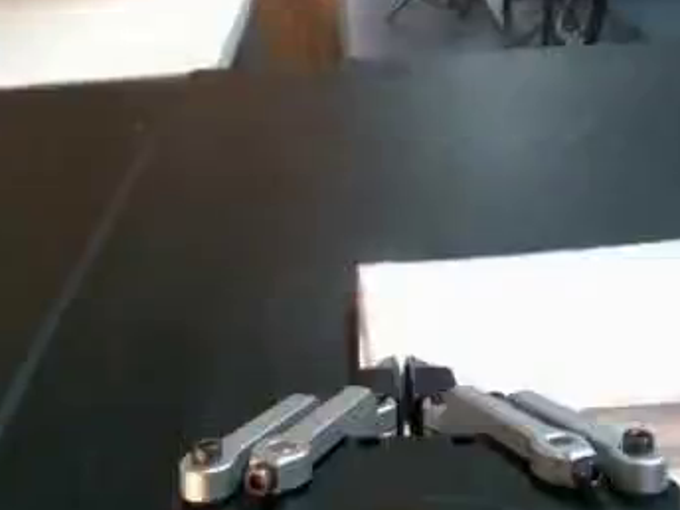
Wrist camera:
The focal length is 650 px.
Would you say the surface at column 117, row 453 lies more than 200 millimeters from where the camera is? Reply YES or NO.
YES.
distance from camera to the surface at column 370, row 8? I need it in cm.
354.8 centimeters.
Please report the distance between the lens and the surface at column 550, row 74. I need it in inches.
21.9 inches.
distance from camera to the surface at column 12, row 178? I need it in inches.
19.3 inches.
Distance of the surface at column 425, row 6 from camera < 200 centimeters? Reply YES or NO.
NO.
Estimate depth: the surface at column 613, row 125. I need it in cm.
47.5 centimeters.
